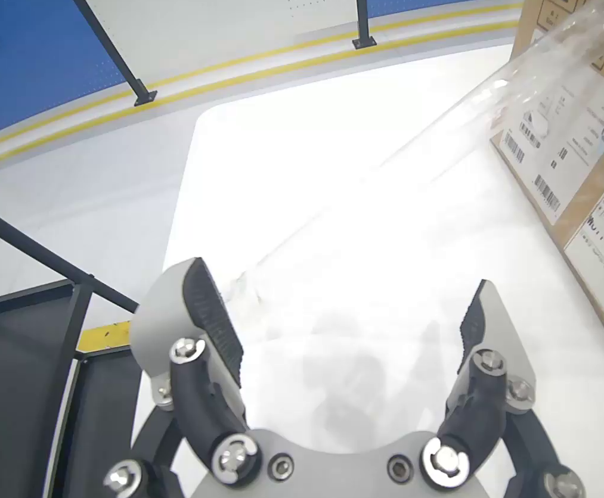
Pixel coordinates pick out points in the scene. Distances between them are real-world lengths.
1. distance from the point at (369, 402) to the point at (54, 107)?
256.0 cm
2. Give me the range from the camera to the point at (417, 245).
22.1 cm
3. What's the depth of the point at (321, 395) in this frame?
17.8 cm
4. Tell me which of the point at (127, 184) and the point at (54, 107) sits nearer to the lens.
The point at (127, 184)
